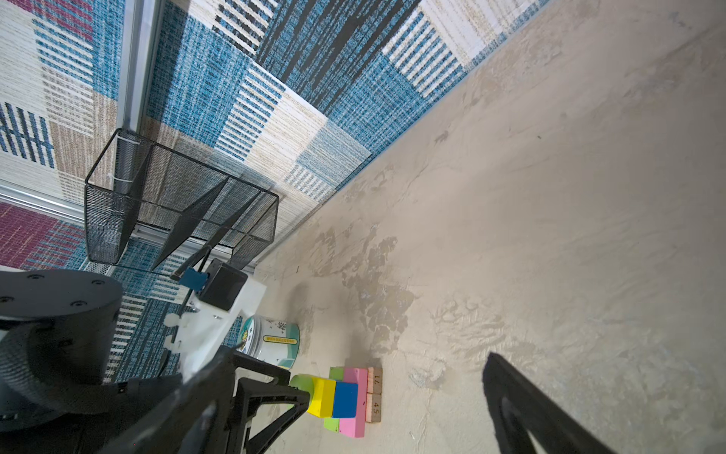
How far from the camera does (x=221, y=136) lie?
513 mm

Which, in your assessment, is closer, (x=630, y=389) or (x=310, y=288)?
(x=630, y=389)

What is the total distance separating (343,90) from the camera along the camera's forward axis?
43.5cm

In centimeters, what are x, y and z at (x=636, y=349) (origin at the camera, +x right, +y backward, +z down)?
(17.2, -15.8, 7.3)

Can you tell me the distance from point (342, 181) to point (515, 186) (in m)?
0.397

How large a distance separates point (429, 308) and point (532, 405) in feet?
0.715

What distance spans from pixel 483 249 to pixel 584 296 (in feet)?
0.281

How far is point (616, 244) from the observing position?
0.598 feet

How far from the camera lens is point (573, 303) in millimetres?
189

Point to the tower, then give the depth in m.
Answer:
[345,396], 0.269 m

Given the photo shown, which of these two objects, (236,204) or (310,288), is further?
(236,204)

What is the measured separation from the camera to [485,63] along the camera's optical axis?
351 millimetres

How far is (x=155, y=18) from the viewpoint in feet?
1.086

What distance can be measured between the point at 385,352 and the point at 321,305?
0.583 ft

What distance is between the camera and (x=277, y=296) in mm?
629

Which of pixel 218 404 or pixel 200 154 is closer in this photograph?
pixel 218 404

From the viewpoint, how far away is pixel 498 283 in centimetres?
23.5

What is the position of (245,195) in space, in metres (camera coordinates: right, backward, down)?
(-0.271, -0.608, -0.064)
